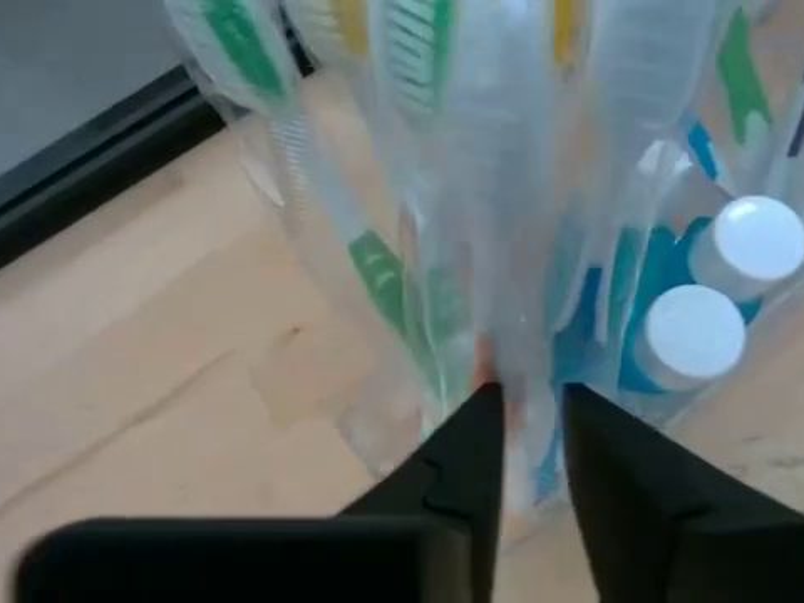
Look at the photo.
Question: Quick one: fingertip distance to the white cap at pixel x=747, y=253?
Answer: 6.5 centimetres

